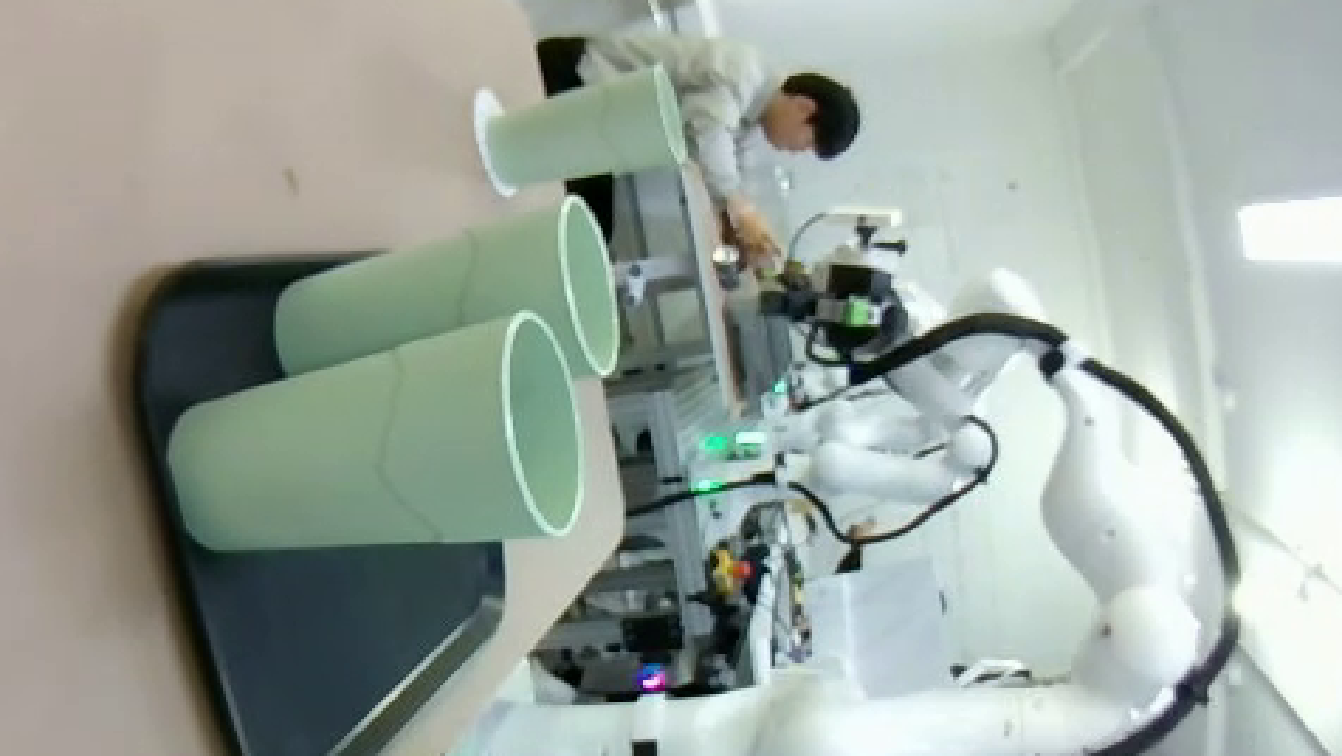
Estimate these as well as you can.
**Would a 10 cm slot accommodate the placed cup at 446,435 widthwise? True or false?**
True.

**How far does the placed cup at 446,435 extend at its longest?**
Around 17.1 cm.

